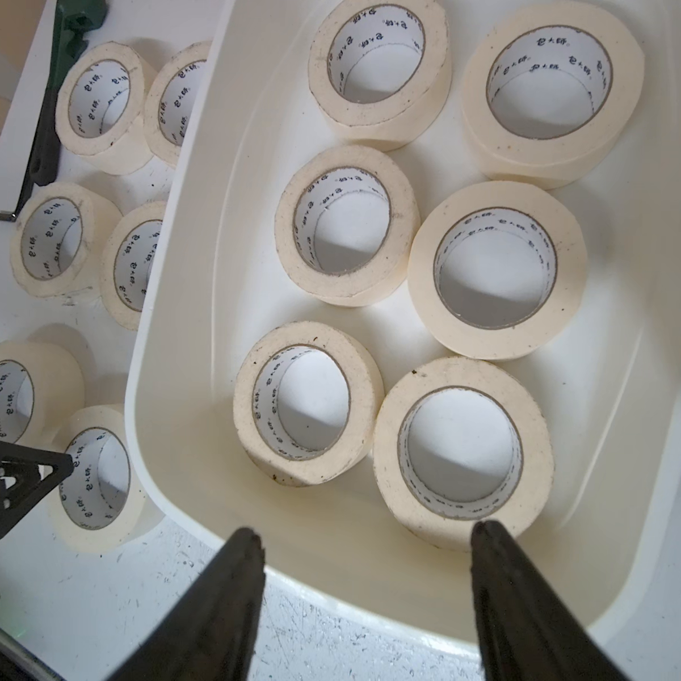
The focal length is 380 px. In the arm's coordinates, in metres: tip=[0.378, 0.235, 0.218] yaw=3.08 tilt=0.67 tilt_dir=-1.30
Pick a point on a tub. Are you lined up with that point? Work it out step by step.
Tub: pixel (461, 454)
Spot straight below the gripper: (427, 452)
Offset right in the picture ≈ 0.025 m
Offset up in the picture ≈ 0.000 m
Picture right, in the arm's axes = (cos(yaw), sin(yaw)) = (cos(3.08), sin(3.08)) = (-0.998, 0.062)
Picture up, in the arm's axes = (-sin(yaw), cos(yaw)) = (-0.062, -0.998)
Move = offset right · picture right + offset up · picture up = 0.025 · (-0.998, 0.062) + 0.000 · (-0.062, -0.998) = (-0.025, 0.002) m
Target = tip + move = (0.378, 0.235) + (-0.025, 0.002) = (0.353, 0.237) m
Distance to move = √((-0.025)² + 0.002²) = 0.025 m
Lined up (within 0.02 m)? 0.025 ≥ 0.02, so no
